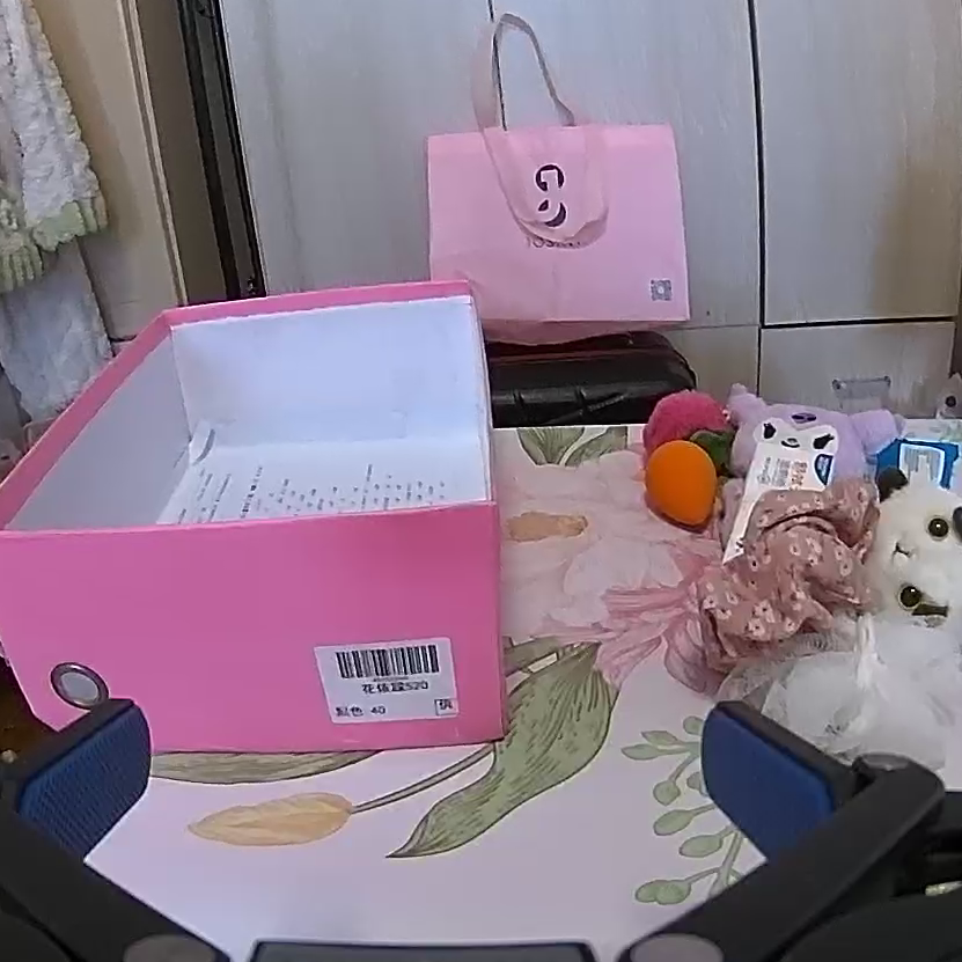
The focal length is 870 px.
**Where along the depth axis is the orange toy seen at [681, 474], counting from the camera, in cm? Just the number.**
44.8

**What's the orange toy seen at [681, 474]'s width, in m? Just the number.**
0.040

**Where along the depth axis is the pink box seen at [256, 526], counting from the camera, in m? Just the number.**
0.281

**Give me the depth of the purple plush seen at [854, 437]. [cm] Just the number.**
41.8

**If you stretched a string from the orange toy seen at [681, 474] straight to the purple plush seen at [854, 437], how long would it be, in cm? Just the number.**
9.8

